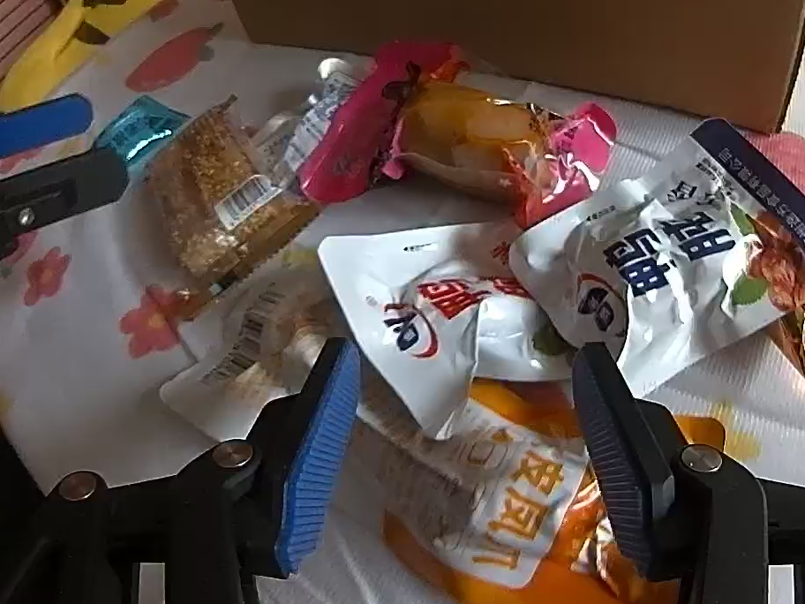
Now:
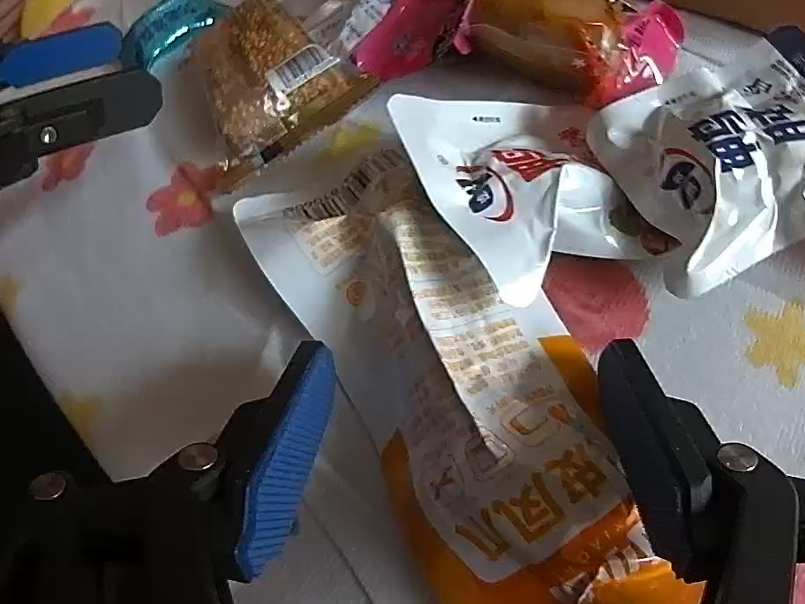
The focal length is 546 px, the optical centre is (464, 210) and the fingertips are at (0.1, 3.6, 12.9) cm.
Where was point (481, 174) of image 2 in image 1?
[407, 312]
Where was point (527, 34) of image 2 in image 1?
[453, 159]
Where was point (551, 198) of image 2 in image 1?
[471, 333]
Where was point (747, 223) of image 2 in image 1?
[664, 340]
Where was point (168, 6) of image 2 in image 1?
[127, 119]
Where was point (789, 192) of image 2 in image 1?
[707, 305]
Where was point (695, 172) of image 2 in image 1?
[608, 298]
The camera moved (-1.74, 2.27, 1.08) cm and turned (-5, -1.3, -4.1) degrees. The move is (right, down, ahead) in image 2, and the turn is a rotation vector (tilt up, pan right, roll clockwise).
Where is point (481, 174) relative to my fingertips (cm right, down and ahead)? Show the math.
In image 1: (407, 312)
Lens distortion: small
Without the rotation = (407, 312) rotated by (5, 1.3, 4.1) degrees = (415, 259)
Shift in y = 259 - 174 = 85 px
Pixels from centre = 259 - 210 = 49 px
Depth = (focal length × move down - pixels from centre × move ahead) / shift = (546 × 2.27 - 49 × 1.08) / 85 = (1239.42 - 52.92) / 85 = 1186.5 / 85 = 14.0 cm
Right of the camera = (x - centre x) × depth / focal length = (481 - 464) × 14.0 / 546 = 0.4 cm
Down from the camera = (y - centre y) × depth / focal length = (174 - 210) × 14.0 / 546 = -0.9 cm
Offset = (right, down, depth) - fingertips = (0.4, -0.9, 14.0) - (0.1, 3.6, 12.9) = (0.3, -4.5, 1.1) cm
If I closed now, would that point be between the fingertips? no
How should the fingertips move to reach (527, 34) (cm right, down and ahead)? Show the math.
In image 1: (453, 159)
Lens distortion: too large to triangulate
Depth by eye ≈ 16.2 cm
Right of the camera ≈ 2.0 cm
Down from the camera ≈ -5.4 cm
Offset = (right, down, depth) - fingertips = (2.0, -5.4, 16.2) - (0.1, 3.6, 12.9) = (1.9, -9.0, 3.3) cm
If I closed now, would that point be between the fingertips? no
